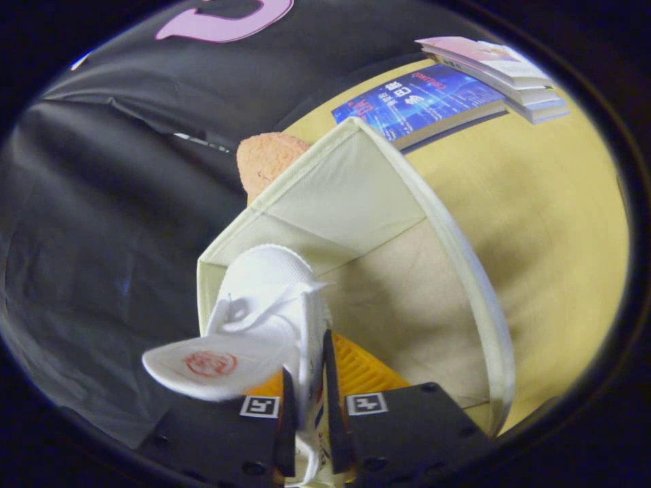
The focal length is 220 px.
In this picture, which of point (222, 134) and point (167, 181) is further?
point (222, 134)

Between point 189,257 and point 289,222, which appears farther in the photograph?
point 189,257

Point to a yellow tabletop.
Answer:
(548, 224)

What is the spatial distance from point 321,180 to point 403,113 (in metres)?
0.230

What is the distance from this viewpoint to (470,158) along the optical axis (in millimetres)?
211

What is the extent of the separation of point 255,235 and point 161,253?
1.429 feet

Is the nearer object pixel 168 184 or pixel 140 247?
pixel 140 247

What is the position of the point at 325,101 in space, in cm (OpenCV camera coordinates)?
(1.1, -48.7, 53.2)

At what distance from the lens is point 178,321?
420 mm

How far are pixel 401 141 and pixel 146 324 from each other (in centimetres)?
62.2

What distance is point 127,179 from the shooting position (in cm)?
37.3

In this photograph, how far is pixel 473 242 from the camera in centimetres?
19.2

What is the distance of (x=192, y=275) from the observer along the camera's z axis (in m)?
0.494

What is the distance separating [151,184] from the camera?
43.4 centimetres

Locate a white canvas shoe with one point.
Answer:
(270, 305)

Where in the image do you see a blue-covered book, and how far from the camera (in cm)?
(423,102), 22.9 cm

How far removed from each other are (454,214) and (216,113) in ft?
2.148

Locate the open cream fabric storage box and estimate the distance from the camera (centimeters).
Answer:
(345, 196), 15.4 centimeters

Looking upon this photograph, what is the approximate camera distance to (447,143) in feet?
0.766

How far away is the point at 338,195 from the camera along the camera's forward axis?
15.1 centimetres

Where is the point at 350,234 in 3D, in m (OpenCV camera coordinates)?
(0.023, -0.010, 0.207)
